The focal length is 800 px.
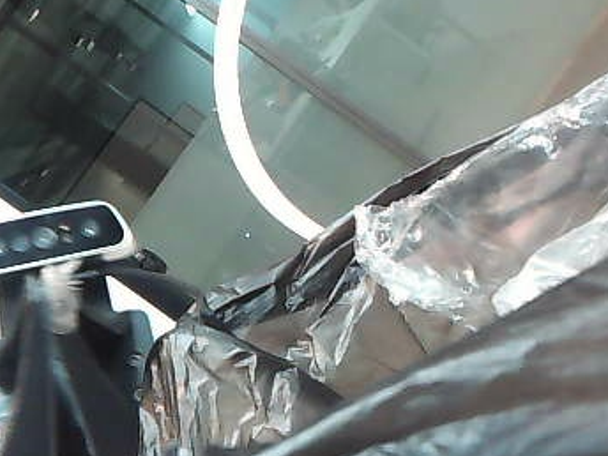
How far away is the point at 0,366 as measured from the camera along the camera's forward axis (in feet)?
0.967

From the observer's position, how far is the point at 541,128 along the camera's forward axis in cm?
22.9

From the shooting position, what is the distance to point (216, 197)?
111.40 inches

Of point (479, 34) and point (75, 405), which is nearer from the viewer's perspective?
point (75, 405)

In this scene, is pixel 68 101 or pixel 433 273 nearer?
pixel 433 273

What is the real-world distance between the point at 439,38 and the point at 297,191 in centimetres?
74.1

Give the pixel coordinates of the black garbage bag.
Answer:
(532, 384)

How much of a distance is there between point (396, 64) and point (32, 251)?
8.528ft

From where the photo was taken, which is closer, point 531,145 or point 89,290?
point 531,145

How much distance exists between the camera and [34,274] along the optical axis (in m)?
0.341

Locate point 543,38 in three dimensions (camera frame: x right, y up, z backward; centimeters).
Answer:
(84.4, 67.1, -284.0)

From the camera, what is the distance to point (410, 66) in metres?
2.837

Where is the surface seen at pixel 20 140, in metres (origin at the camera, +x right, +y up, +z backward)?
(-1.190, 0.365, -3.303)

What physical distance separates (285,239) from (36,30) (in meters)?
1.394

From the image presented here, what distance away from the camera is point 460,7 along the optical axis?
2.815 metres

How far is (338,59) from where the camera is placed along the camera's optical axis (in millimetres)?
2829

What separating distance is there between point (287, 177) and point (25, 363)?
260.0 centimetres

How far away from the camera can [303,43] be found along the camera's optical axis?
2.823 meters
